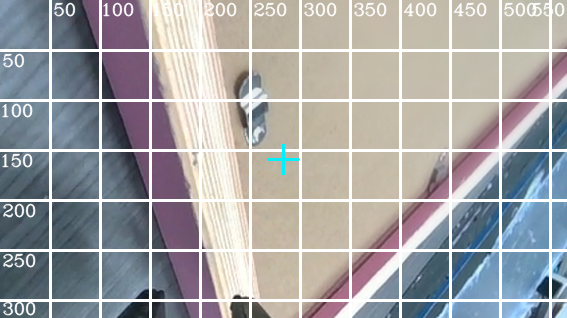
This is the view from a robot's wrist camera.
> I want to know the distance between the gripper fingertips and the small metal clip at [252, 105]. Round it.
2 inches.
